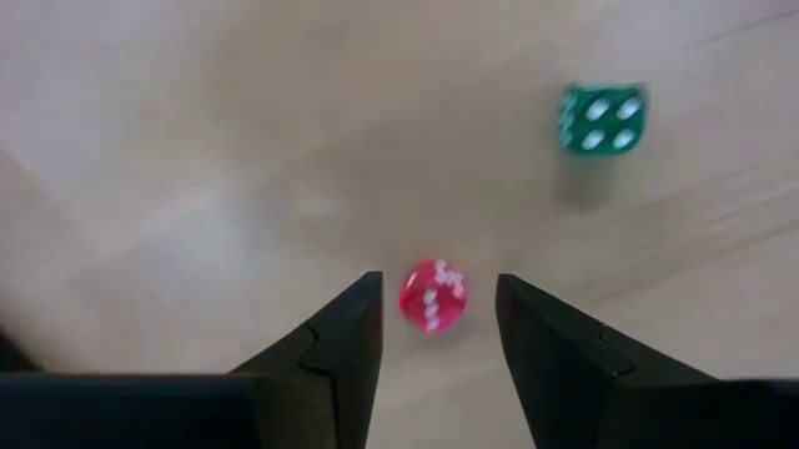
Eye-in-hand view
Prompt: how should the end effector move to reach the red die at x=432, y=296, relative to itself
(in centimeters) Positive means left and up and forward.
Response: 0.2, 0.5, -0.7

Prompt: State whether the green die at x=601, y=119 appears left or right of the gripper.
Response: right

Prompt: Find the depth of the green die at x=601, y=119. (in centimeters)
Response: 8.0

